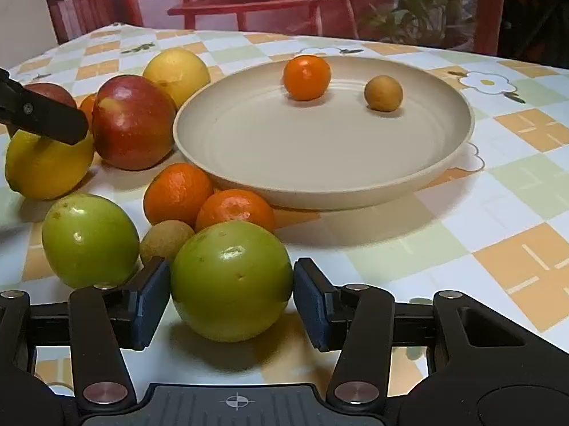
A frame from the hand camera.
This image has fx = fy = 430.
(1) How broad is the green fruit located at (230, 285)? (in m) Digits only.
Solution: 0.040
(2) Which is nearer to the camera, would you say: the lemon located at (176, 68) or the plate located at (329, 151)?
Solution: plate
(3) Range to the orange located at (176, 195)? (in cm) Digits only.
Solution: 20.8
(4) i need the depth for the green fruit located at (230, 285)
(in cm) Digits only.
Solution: 12.6
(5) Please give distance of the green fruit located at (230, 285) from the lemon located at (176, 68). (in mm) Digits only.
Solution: 224
